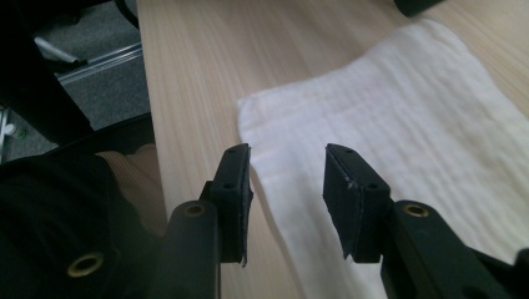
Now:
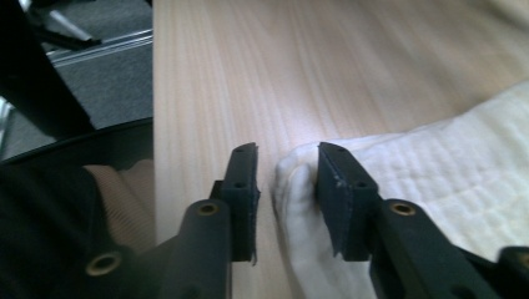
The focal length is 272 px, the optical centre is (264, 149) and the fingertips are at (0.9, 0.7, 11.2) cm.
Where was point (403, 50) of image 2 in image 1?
[327, 31]
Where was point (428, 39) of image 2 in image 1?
[344, 19]
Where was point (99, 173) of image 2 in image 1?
[109, 157]
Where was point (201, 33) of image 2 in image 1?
[178, 34]
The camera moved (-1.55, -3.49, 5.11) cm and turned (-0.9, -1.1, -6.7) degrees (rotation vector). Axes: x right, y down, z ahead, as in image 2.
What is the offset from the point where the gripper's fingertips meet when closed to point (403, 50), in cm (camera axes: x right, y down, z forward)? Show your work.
Match in image 1: (327, 31)
Lens distortion: small
With the camera's turn undone = (327, 31) rotated by (0.9, 1.1, 6.7) degrees = (347, 34)
Disparity in x = 347 − 403 = -56 px
Pixels from centre = 347 − 264 = 83 px
Depth = (focal length × move right − pixels from centre × move ahead) / disparity = (272 × (-1.55) − 83 × 5.11) / (-56) = (-421.6 − 424.13) / (-56) = -845.73 / (-56) = 15.1 cm
Right of the camera = (x − centre x) × depth / focal length = (403 − 264) × 15.1 / 272 = 7.7 cm
Down from the camera = (y − centre y) × depth / focal length = (50 − 149) × 15.1 / 272 = -5.5 cm
From the fingertips = (right, down, depth) − fingertips = (7.7, -5.5, 15.1) − (0.9, 0.7, 11.2) = (6.8, -6.2, 3.9) cm
Between the fingers? no
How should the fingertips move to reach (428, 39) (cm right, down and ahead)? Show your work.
Match in image 1: (344, 19)
Lens distortion: small
With the camera's turn undone = (344, 19) rotated by (0.9, 1.1, 6.7) degrees = (365, 24)
Disparity in x = 365 − 428 = -63 px
Pixels from centre = 365 − 264 = 101 px
Depth = (focal length × move right − pixels from centre × move ahead) / disparity = (272 × (-1.55) − 101 × 5.11) / (-63) = (-421.6 − 516.11) / (-63) = -937.71 / (-63) = 14.9 cm
Right of the camera = (x − centre x) × depth / focal length = (428 − 264) × 14.9 / 272 = 9.0 cm
Down from the camera = (y − centre y) × depth / focal length = (39 − 149) × 14.9 / 272 = -6.0 cm
From the fingertips = (right, down, depth) − fingertips = (9.0, -6.0, 14.9) − (0.9, 0.7, 11.2) = (8.1, -6.7, 3.7) cm
Between the fingers? no
